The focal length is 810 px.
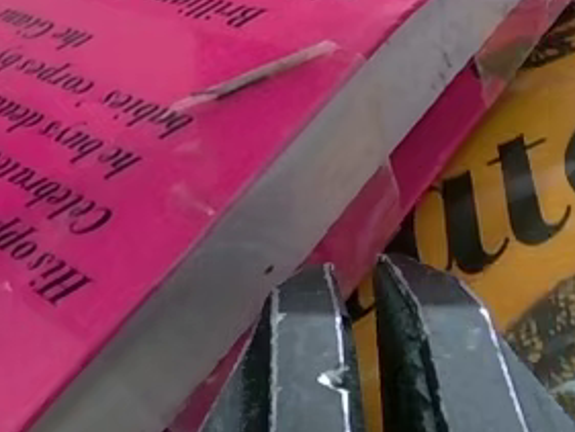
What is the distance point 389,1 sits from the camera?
0.352 ft

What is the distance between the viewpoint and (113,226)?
98 millimetres

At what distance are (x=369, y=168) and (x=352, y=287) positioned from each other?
0.016 metres

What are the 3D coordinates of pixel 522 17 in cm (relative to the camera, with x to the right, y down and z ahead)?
(3.6, -3.1, 12.5)

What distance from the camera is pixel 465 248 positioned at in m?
0.117

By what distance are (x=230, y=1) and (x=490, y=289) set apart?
0.057m

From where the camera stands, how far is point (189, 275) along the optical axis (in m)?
0.093

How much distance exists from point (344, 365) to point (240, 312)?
0.027 metres

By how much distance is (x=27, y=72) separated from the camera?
0.126 m

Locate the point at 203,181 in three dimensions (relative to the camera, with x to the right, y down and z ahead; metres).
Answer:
(-0.010, -0.004, 0.098)

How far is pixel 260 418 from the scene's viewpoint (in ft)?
0.224

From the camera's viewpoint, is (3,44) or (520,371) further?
(3,44)

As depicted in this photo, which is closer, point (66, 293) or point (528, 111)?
point (66, 293)

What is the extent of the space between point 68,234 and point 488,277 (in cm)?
5.7

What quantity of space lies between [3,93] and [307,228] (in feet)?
0.182

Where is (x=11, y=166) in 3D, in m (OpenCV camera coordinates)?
(-0.039, -0.007, 0.114)

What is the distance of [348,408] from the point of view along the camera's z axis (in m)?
0.068

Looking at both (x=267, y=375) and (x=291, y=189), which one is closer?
(x=267, y=375)

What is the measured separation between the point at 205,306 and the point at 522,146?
0.195 ft

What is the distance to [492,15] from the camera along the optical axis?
0.390ft

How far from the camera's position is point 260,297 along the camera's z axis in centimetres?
9.9
